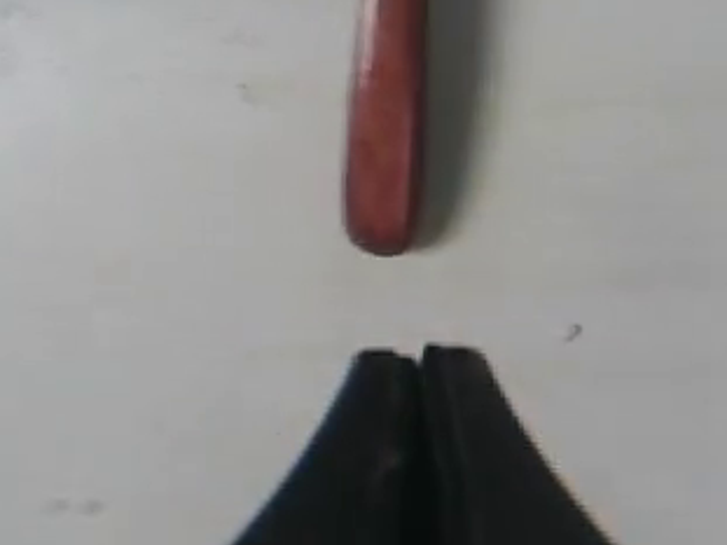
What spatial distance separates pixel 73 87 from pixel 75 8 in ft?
0.054

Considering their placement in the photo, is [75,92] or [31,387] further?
[31,387]

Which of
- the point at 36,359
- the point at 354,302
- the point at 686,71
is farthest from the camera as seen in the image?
the point at 36,359

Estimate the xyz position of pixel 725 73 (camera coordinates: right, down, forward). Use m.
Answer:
(0.067, -0.036, 0.207)

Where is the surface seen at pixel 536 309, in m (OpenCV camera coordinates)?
(0.034, 0.007, 0.228)

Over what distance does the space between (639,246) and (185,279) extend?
0.093 meters

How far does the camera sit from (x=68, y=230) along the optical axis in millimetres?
248

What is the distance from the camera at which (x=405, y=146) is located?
21.4 cm

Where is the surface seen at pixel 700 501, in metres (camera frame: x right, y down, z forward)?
(0.066, 0.045, 0.232)

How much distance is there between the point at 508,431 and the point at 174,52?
6.04 inches

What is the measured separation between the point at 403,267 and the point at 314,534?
15.0 cm

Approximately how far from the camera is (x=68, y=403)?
0.852ft

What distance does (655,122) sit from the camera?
212 millimetres

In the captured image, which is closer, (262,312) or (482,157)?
(482,157)

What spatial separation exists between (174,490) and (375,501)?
17.8 centimetres

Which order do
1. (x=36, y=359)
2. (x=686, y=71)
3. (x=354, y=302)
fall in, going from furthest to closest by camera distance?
1. (x=36, y=359)
2. (x=354, y=302)
3. (x=686, y=71)

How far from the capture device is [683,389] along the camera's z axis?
22.6cm

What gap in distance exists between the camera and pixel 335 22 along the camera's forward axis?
0.728ft

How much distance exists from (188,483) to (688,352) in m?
0.110

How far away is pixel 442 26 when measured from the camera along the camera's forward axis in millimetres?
217

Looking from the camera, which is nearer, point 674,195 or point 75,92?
point 674,195

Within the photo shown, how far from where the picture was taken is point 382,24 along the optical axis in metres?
0.209

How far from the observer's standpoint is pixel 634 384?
22.8 cm
